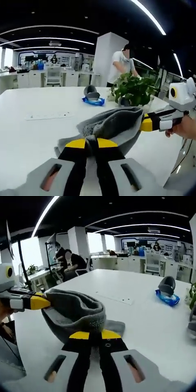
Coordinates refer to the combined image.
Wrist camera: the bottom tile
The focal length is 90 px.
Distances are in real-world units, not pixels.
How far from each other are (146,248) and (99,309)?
20.246 ft

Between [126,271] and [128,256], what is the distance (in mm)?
1801

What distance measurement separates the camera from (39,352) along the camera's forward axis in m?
0.216

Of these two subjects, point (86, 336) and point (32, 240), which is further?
point (32, 240)

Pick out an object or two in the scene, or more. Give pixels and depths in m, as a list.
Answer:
- towel (75, 310): 0.134 m
- table (149, 330): 0.275 m

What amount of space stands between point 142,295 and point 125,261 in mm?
2387

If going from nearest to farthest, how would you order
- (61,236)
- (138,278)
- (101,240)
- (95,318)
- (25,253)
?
(95,318) < (138,278) < (25,253) < (61,236) < (101,240)

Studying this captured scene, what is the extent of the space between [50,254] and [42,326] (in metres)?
1.966

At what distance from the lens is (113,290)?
1.999ft

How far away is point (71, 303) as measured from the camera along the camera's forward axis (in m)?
0.142

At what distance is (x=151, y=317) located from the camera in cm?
33.1

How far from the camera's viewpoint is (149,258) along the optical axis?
83.73 inches

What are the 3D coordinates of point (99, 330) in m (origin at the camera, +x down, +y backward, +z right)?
(0.048, -0.107, 0.002)

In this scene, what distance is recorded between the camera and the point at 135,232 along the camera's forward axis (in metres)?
4.884

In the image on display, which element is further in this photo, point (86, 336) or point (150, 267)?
point (150, 267)

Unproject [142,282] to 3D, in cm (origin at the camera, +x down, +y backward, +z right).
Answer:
(-9.3, -66.2, 38.6)

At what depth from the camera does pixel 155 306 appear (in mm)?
386

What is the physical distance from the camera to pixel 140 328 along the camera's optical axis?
29.6cm
